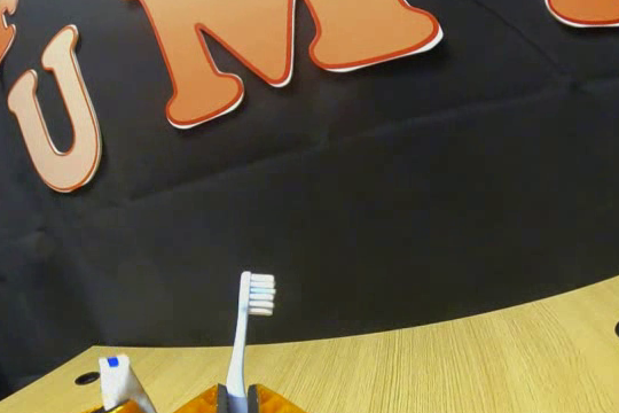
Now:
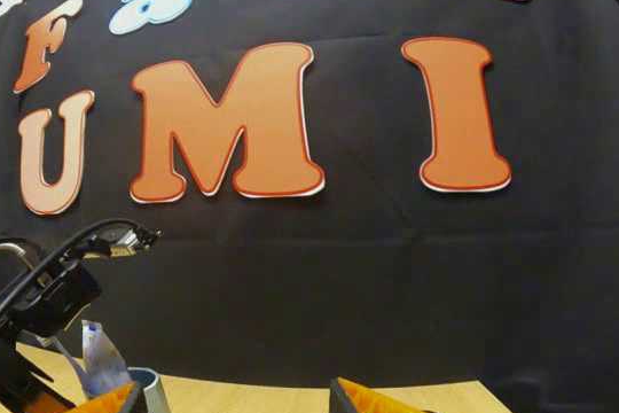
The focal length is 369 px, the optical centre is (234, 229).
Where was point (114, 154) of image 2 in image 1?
[128, 83]
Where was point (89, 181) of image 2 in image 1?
[110, 127]
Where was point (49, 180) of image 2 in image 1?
[63, 147]
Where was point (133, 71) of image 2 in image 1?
out of view
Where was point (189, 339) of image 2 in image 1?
[319, 293]
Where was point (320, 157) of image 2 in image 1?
[420, 1]
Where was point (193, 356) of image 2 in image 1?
[329, 314]
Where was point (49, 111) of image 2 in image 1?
[33, 71]
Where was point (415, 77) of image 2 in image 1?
out of view
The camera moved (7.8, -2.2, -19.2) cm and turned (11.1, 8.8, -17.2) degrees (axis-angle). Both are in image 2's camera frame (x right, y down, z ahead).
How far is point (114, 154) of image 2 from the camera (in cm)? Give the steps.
Same point in image 1: (128, 83)
Lens distortion: too large to triangulate
Depth by eye ≈ 69.0 cm
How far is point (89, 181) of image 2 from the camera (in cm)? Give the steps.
Same point in image 1: (110, 127)
Lens distortion: too large to triangulate
Depth by eye ≈ 71.8 cm
